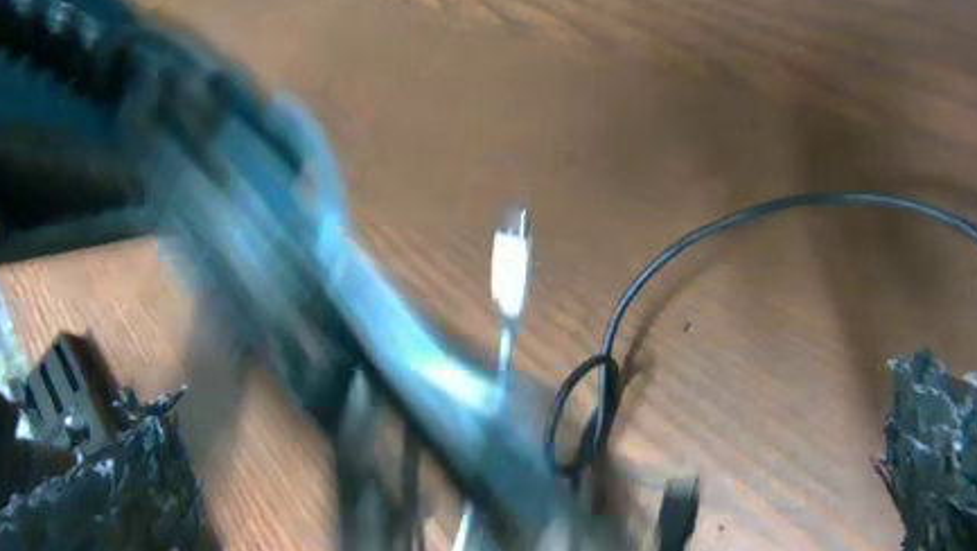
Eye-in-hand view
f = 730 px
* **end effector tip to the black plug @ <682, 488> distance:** 232 millimeters
